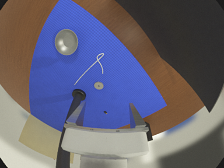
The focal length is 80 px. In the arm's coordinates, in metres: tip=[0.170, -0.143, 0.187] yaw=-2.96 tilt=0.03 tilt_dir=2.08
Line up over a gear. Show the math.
Gear: pixel (99, 86)
Spot straight below the gripper: (110, 56)
Gap right in the image ≈ -0.054 m
Gap up in the image ≈ -0.164 m
Image right, in the arm's axes = (cos(yaw), sin(yaw)) = (cos(-2.96), sin(-2.96)) = (-0.984, -0.181)
Image up, in the arm's axes = (-sin(yaw), cos(yaw)) = (0.181, -0.984)
Move = gap right * image right + gap up * image up = -0.054 * (-0.984, -0.181) + (-0.164) * (0.181, -0.984) = (0.023, 0.171) m
Target = tip + move = (0.170, -0.143) + (0.023, 0.171) = (0.193, 0.028) m
Length of the move = sqrt(0.023^2 + 0.171^2) = 0.173 m
Lined up already (within 0.02 m)? 0.173 >= 0.02, so no
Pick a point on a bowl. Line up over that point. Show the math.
Bowl: pixel (66, 42)
Spot straight below the gripper: (110, 56)
Gap right in the image ≈ -0.194 m
Gap up in the image ≈ 0.079 m
Image right, in the arm's axes = (cos(yaw), sin(yaw)) = (cos(-2.96), sin(-2.96)) = (-0.984, -0.181)
Image up, in the arm's axes = (-sin(yaw), cos(yaw)) = (0.181, -0.984)
Move = gap right * image right + gap up * image up = -0.194 * (-0.984, -0.181) + 0.079 * (0.181, -0.984) = (0.205, -0.043) m
Target = tip + move = (0.170, -0.143) + (0.205, -0.043) = (0.375, -0.186) m
Length of the move = sqrt(0.205^2 + (-0.043)^2) = 0.209 m
Lined up already (within 0.02 m)? 0.209 >= 0.02, so no
